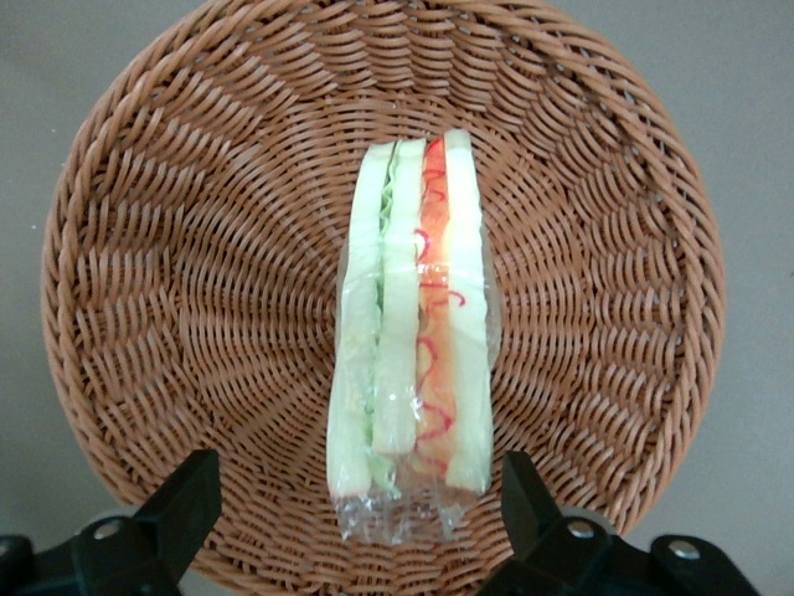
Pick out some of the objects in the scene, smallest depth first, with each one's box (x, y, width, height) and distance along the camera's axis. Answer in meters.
1. wrapped sandwich: [326, 130, 174, 413]; 0.140 m
2. brown wicker basket: [42, 0, 681, 594]; 0.245 m

